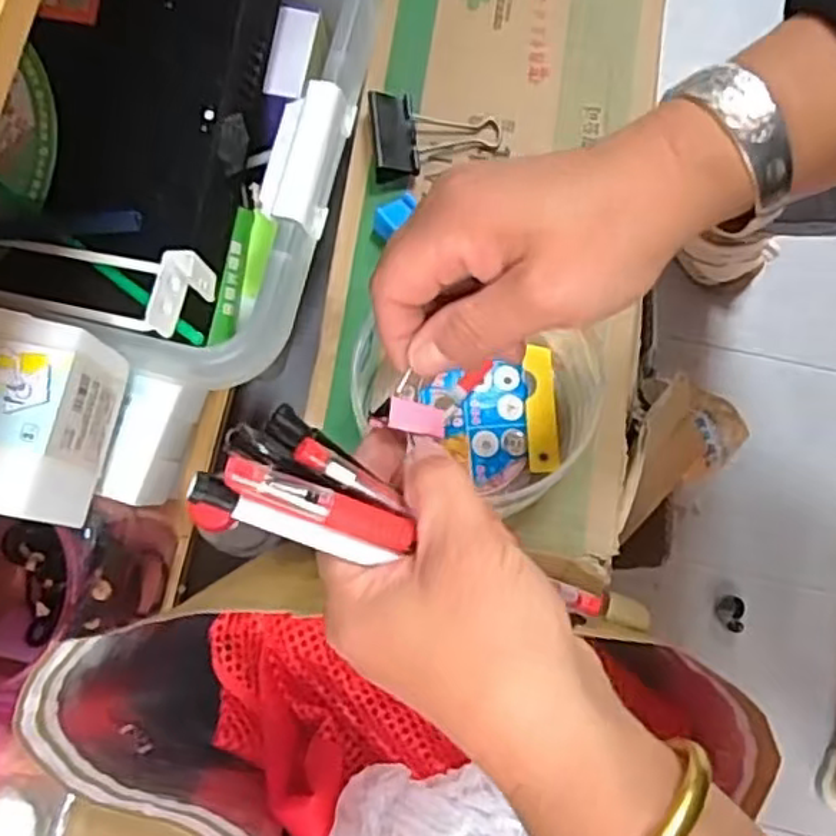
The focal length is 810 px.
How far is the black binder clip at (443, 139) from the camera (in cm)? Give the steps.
Endpoints: (371, 136), (502, 136)
Physical span ≈ 7.9 cm
Apparent span = 502 - 371 = 131 px
Distance = focal length · physical span / apparent span = 810 · 7.9 / 131 = 48.8 cm
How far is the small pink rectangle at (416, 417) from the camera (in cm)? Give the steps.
Endpoints: (388, 413), (446, 422)
Physical span ≈ 2.1 cm
Apparent span = √((446 - 388)² + (422 - 413)²) = 59 px
Distance = focal length · physical span / apparent span = 810 · 2.1 / 59 = 28.8 cm
